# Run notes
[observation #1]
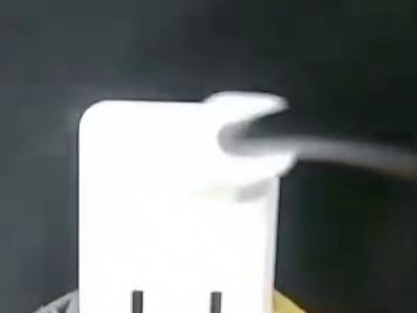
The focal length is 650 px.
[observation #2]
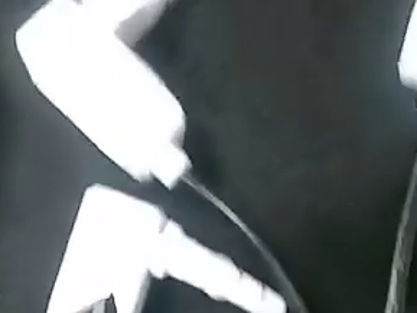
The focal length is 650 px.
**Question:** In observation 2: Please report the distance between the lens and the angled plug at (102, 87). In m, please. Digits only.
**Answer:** 0.177

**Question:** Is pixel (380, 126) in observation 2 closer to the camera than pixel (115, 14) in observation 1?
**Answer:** no

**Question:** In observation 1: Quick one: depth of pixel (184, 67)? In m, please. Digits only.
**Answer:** 0.133

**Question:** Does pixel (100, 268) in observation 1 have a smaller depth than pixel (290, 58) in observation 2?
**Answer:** yes

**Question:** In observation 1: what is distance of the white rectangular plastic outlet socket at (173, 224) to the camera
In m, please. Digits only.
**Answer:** 0.107

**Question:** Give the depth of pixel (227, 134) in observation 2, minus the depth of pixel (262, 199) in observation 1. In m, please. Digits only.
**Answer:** 0.089

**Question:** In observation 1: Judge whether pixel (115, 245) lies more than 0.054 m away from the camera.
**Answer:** yes

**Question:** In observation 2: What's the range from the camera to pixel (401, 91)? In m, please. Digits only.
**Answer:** 0.194

